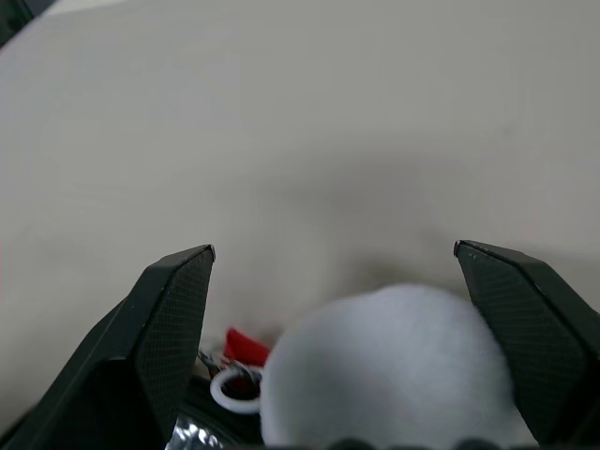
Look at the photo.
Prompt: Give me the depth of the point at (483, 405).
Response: 74 millimeters

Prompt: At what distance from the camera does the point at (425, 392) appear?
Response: 76 millimeters

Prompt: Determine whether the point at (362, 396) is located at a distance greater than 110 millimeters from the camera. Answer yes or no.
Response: no

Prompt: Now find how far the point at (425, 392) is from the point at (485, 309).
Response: 27 millimeters

